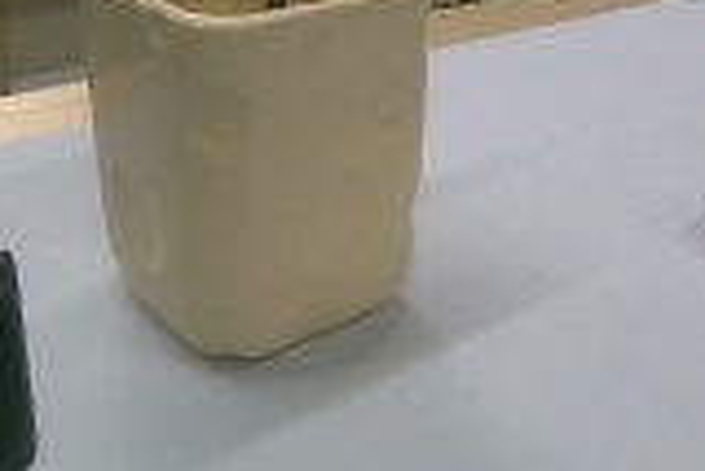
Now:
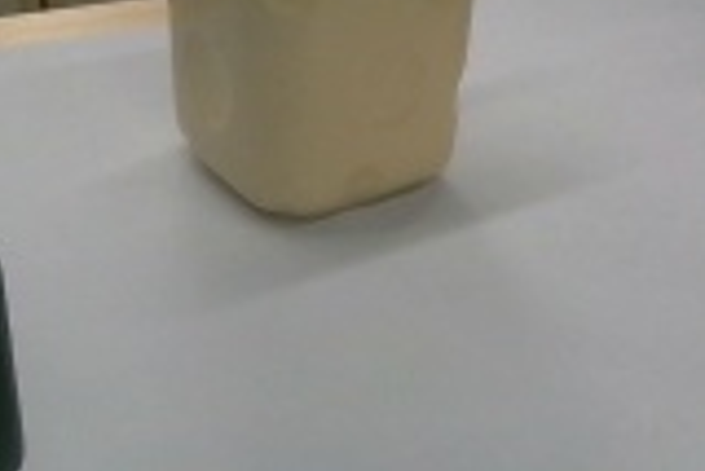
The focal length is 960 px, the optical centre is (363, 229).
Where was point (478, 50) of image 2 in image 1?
[432, 135]
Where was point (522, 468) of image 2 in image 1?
out of view
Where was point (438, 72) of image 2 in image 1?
[390, 195]
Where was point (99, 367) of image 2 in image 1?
out of view
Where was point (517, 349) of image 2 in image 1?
out of view
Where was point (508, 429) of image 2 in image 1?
out of view
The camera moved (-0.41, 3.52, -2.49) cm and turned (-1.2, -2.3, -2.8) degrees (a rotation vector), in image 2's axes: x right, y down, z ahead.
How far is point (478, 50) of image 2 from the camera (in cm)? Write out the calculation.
Same point in image 1: (432, 135)
Lens distortion: small
Corrected for the turn = (432, 135) rotated by (1.2, 2.3, 2.8) degrees = (476, 119)
Shift in y = 119 - 50 = 69 px
Pixels from centre = 119 - 229 = -110 px
Depth = (focal length * move down - pixels from centre * move ahead) / shift = (960 * 3.52 - (-110) * (-2.49)) / 69 = (3379.2 - 273.9) / 69 = 3105.3 / 69 = 45.0 cm
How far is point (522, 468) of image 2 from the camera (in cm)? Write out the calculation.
Same point in image 1: out of view, so can't triangulate
Depth: about 22.9 cm
